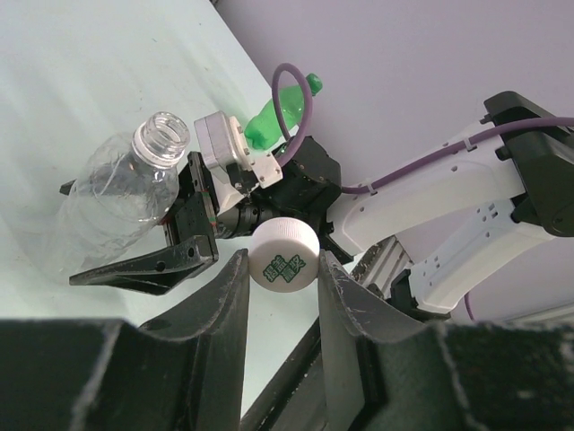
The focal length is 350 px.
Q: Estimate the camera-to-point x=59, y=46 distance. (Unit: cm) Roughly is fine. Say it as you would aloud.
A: forty-five centimetres
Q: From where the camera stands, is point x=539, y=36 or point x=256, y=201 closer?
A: point x=256, y=201
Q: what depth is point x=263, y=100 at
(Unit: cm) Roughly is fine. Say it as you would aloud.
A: seventy-three centimetres
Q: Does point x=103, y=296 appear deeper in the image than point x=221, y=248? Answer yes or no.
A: no
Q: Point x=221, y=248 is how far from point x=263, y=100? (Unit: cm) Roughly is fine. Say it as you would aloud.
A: thirty-nine centimetres
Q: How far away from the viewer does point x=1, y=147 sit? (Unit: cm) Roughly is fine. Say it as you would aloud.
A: thirty-four centimetres
